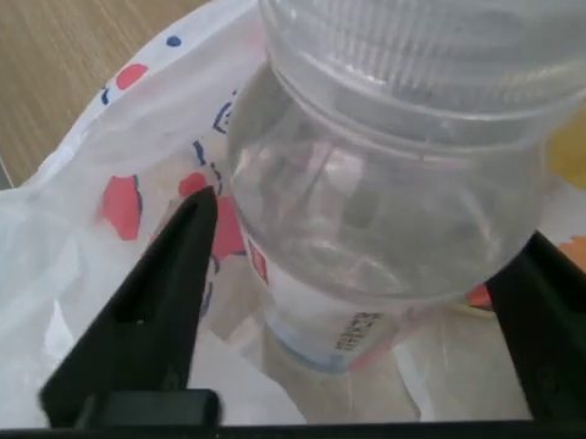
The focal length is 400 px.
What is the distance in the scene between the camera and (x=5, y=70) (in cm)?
29.7

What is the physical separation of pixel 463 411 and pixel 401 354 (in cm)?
3.8

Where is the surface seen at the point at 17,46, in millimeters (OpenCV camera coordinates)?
(-211, -133, 309)

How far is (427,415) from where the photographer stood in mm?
187

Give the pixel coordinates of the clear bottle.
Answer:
(405, 209)

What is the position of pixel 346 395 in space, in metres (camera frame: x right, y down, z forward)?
(0.026, 0.085, 0.192)

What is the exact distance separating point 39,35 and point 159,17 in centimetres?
9.3

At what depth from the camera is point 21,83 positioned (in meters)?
0.290

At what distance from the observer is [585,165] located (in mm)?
105

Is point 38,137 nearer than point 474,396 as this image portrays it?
No

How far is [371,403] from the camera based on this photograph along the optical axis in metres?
0.190

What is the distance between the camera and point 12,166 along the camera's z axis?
10.05 inches

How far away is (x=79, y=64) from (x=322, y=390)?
28.4 centimetres

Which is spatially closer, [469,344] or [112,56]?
[469,344]

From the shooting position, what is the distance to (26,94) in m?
0.285

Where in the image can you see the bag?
[76, 255]

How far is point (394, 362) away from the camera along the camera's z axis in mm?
197

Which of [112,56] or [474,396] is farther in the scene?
[112,56]

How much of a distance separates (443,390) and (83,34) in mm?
350
